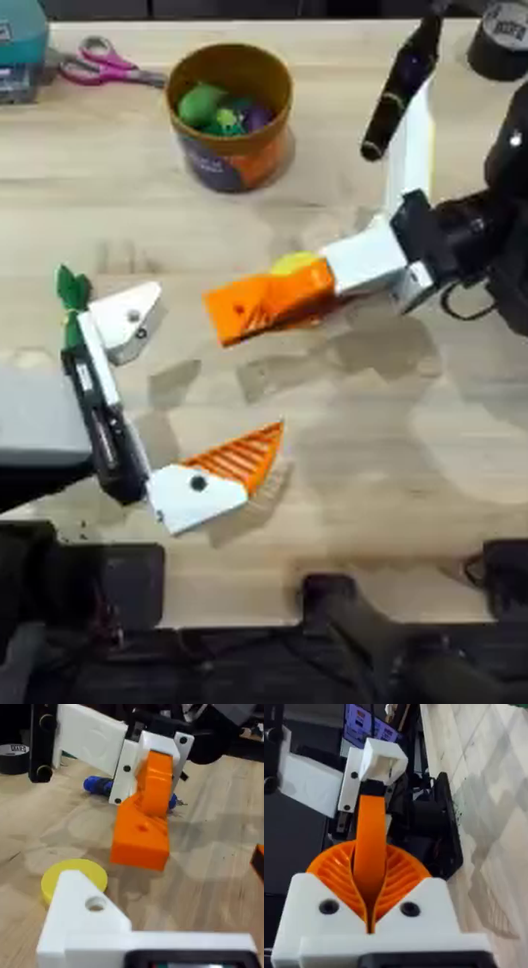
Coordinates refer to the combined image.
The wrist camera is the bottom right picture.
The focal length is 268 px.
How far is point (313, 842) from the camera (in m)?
2.343
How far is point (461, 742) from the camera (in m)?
0.471
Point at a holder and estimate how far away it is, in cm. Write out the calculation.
Location: (384, 758)
Endpoints: (362, 758), (405, 767)
Size in the image = √((405 - 362)² + (767 - 758)²) = 44 px
True size ≈ 4.5 cm
Distance = focal length · true size / size in the image = 268 · 4.5 / 44 = 27.4 cm
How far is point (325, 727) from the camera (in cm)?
311.9
